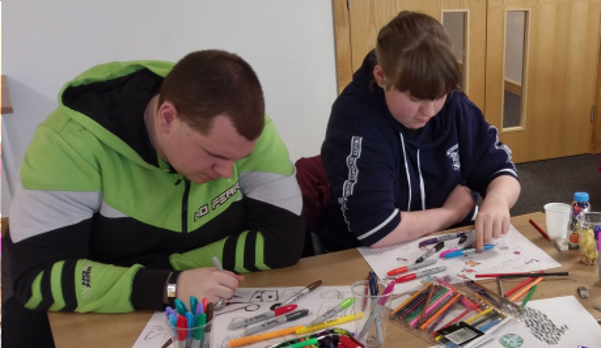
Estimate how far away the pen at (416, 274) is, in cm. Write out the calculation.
Edges: (393, 281), (446, 267)
True size across the line of sight ≈ 11.1 cm
Apparent size = √((446 - 393)² + (281 - 267)²) = 55 px
Focal length ≈ 550 px
Depth = focal length × true size / apparent size = 550 × 11.1 / 55 = 111.0 cm
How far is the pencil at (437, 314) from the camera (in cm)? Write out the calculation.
Edges: (421, 330), (461, 294)
True size across the line of sight ≈ 9.5 cm
Apparent size = √((461 - 421)² + (330 - 294)²) = 54 px
Depth = focal length × true size / apparent size = 550 × 9.5 / 54 = 96.8 cm
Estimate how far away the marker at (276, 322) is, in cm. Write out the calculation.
Edges: (243, 333), (308, 311)
True size across the line of sight ≈ 12.3 cm
Apparent size = √((308 - 243)² + (333 - 311)²) = 69 px
Depth = focal length × true size / apparent size = 550 × 12.3 / 69 = 98.0 cm
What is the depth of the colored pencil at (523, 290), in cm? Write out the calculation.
Edges: (510, 301), (542, 277)
True size across the line of sight ≈ 7.6 cm
Apparent size = √((542 - 510)² + (301 - 277)²) = 40 px
Depth = focal length × true size / apparent size = 550 × 7.6 / 40 = 104.5 cm
